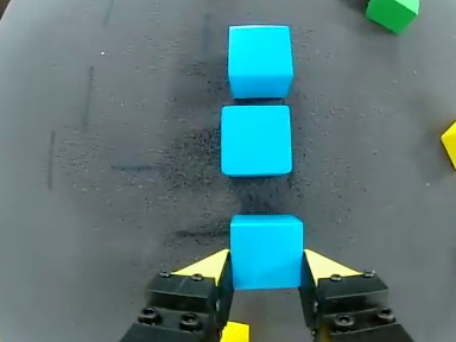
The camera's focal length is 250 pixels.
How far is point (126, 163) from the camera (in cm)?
13.1
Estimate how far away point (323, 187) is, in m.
0.137
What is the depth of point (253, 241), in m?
0.102
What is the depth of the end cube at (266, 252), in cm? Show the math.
True size ≈ 3.1 cm
Opposite edges: (230, 252), (303, 252)
Size in pixels = 303 − 230 = 73 px
Depth = focal length × true size / size in pixels = 250 × 3.1 / 73 = 10.6 cm
